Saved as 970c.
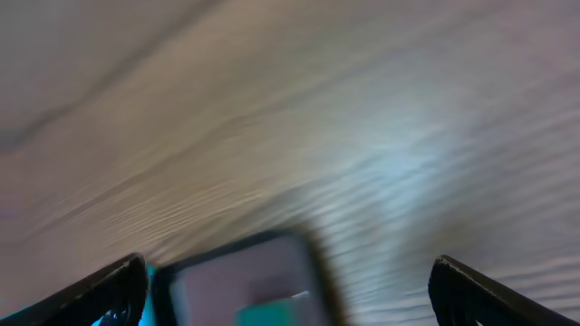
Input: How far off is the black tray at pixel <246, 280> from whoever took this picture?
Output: 0.299 m
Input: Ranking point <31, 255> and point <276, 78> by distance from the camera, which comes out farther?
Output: Point <31, 255>
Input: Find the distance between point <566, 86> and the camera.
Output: 0.219 m
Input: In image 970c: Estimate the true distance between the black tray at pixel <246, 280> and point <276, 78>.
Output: 0.215 m
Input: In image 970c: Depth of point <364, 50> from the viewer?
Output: 0.282 m
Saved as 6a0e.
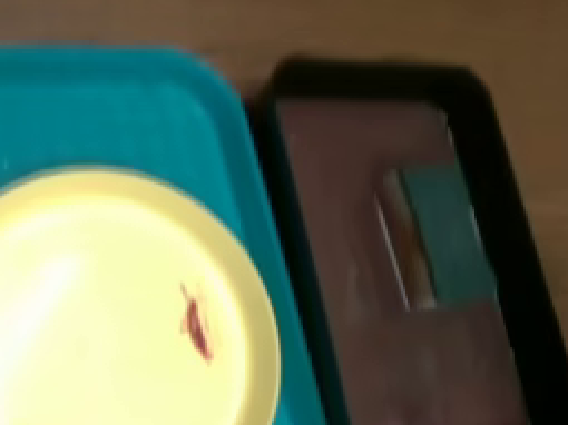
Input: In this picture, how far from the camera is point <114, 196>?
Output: 0.383 m
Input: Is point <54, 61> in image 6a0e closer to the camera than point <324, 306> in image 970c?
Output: Nope
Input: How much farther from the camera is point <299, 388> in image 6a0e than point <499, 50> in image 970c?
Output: 0.168 m
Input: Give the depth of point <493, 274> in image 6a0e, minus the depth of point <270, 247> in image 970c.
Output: 0.234 m
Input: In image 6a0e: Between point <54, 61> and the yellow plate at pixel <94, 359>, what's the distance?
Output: 0.162 m
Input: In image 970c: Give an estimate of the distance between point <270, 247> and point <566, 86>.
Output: 0.278 m
